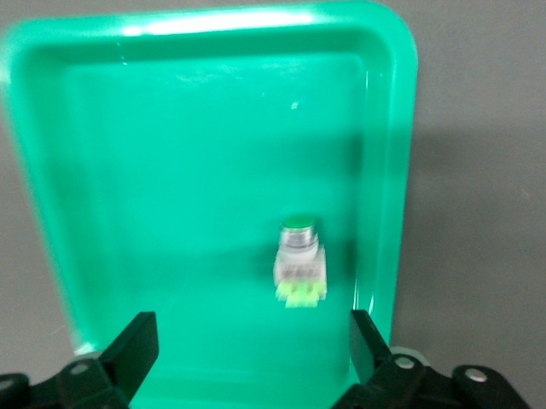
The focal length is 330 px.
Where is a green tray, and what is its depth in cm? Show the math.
Location: (173, 132)
Edge pixels: (38, 215), (403, 202)
Apparent size = sqrt((403 - 38)^2 + (215 - 202)^2) = 365 px
Physical size: about 26.2 cm
Depth = focal length * physical size / apparent size = 330 * 26.2 / 365 = 23.7 cm
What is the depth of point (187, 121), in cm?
24.4
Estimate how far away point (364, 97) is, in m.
0.22
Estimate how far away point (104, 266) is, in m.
0.29
